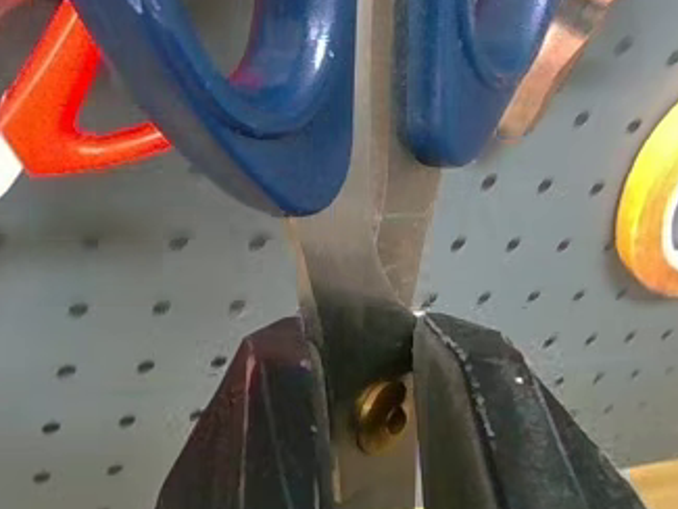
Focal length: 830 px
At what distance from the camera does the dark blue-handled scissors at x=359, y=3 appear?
0.084 m
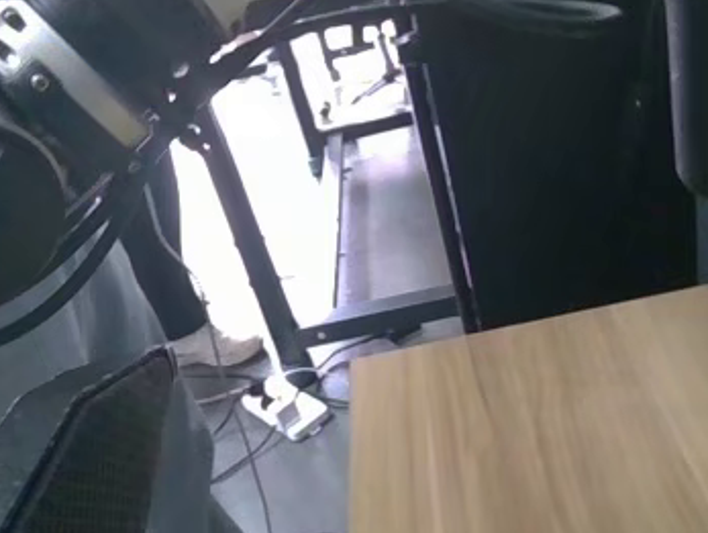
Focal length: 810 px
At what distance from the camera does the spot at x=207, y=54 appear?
0.271 m
